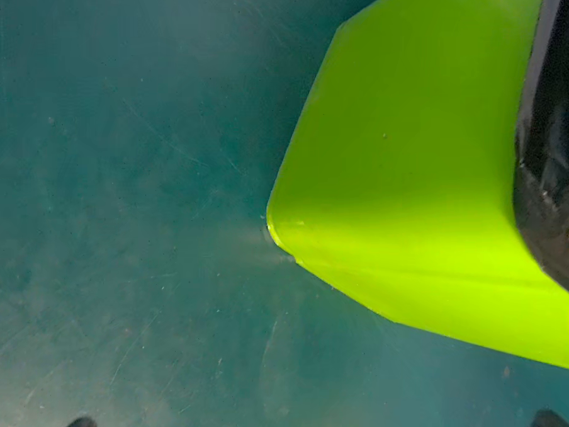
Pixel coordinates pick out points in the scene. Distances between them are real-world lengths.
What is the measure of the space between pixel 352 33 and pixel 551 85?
0.721ft

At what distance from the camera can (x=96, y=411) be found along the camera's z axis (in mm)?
271

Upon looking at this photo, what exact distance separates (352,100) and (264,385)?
21.4 cm

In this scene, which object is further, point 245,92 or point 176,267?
point 245,92

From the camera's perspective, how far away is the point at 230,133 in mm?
327

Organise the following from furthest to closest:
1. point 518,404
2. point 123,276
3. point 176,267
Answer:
point 518,404, point 176,267, point 123,276

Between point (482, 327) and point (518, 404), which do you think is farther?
point (518, 404)

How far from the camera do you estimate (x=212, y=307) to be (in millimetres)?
316

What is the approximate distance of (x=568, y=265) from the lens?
0.159m

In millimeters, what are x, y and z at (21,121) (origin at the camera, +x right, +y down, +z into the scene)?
(-149, -50, 250)

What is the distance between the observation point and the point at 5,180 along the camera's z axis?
24.6 centimetres

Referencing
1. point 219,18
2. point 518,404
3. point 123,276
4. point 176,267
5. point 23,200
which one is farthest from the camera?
point 518,404

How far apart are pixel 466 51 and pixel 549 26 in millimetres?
54

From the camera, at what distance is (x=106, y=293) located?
0.903ft

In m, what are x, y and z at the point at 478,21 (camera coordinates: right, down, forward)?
(0.112, -0.102, 0.230)

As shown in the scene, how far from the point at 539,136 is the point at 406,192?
0.242ft

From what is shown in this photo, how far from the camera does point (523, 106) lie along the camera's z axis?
17.0 cm

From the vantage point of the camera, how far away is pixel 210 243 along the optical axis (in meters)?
0.316

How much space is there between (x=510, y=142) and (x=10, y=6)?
277 millimetres

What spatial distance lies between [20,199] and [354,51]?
25.2cm

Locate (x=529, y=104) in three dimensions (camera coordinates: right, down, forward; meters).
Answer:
(0.103, -0.043, 0.169)

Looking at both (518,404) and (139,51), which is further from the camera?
(518,404)

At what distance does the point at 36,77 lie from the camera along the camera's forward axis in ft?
0.834
